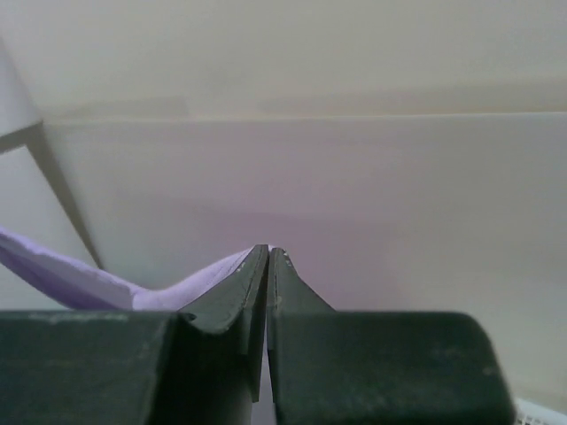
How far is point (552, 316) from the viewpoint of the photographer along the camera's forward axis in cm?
51.2

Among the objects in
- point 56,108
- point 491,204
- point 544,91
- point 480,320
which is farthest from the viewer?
point 56,108

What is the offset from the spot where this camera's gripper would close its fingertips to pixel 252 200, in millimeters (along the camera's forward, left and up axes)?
(485, 50, 48)

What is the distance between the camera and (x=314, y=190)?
1.876 ft

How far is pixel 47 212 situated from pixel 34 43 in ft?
1.257

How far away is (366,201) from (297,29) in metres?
0.267

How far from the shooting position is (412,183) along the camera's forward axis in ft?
1.644

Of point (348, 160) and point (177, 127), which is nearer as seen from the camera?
point (348, 160)

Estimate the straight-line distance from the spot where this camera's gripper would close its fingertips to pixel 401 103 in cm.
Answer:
38.9

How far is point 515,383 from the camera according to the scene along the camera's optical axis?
0.599 m

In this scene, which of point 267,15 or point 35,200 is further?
point 35,200

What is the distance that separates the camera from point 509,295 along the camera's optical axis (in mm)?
523

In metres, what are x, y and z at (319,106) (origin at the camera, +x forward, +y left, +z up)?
(0.507, -0.052, 0.163)

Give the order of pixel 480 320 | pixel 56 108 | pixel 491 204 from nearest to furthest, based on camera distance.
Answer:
pixel 491 204 < pixel 480 320 < pixel 56 108

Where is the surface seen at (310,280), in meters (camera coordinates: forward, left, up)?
(0.671, -0.052, -0.121)

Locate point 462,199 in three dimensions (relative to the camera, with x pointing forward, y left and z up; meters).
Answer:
(0.483, -0.251, 0.025)

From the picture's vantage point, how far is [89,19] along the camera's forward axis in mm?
593

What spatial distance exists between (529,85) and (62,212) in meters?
0.984

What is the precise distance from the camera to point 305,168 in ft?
1.836

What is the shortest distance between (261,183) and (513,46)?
15.49 inches

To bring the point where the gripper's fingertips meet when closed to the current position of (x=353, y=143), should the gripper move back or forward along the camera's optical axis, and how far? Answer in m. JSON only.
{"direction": "forward", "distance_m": 0.358}

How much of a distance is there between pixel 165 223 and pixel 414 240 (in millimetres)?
517

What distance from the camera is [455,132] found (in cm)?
44.7

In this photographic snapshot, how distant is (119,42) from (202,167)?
0.253 meters

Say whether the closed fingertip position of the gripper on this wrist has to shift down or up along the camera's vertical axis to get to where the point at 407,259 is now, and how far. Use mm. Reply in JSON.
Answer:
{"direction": "down", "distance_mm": 52}

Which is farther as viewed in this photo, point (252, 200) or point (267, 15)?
point (252, 200)

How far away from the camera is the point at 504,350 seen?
1.883ft
